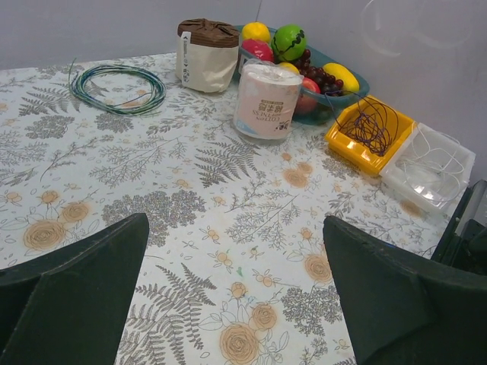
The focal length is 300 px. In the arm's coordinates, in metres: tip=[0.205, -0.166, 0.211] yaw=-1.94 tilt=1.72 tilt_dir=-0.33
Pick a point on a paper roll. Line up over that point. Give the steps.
Paper roll: at (269, 89)
Where the gripper would land: (181, 357)
Offset right in the image ≈ 0.074 m
Offset up in the image ≈ 0.371 m
Image right, in the arm's axes = (cos(yaw), sin(yaw)) = (cos(-1.94), sin(-1.94)) = (-0.361, -0.933)
Image up, in the arm's axes = (-sin(yaw), cos(yaw)) = (0.933, -0.361)
Move = offset right * image right + offset up * image up = 0.074 * (-0.361, -0.933) + 0.371 * (0.933, -0.361) = (0.319, -0.203) m
Target = tip + move = (0.205, -0.166) + (0.319, -0.203) = (0.524, -0.369) m
Length of the move = sqrt(0.319^2 + (-0.203)^2) = 0.378 m
Lined up before the move (within 0.02 m)? 0.378 >= 0.02, so no
